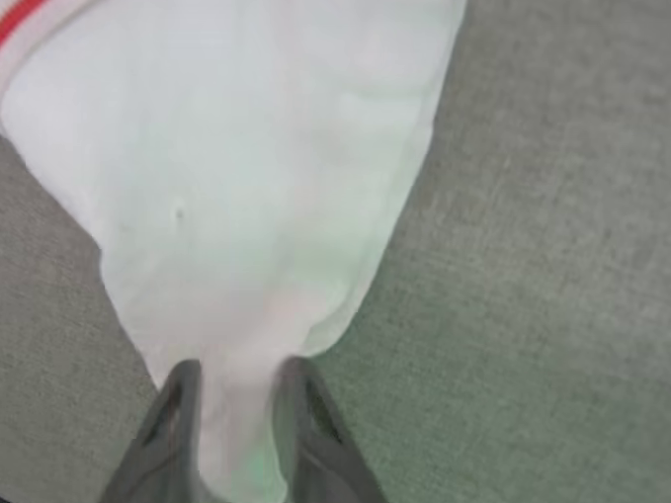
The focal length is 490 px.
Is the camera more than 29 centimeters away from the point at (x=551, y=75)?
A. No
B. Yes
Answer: A
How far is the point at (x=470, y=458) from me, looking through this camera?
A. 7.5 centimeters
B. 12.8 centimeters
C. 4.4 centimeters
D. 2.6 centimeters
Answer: B
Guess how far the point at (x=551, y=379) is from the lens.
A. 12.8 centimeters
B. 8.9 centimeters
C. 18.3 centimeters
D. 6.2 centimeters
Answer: A
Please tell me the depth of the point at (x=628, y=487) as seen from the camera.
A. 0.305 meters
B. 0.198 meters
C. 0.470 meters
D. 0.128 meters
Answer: D
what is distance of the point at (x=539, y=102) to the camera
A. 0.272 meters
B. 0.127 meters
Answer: B
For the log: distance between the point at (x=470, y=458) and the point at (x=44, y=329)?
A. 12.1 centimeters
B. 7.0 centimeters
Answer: A
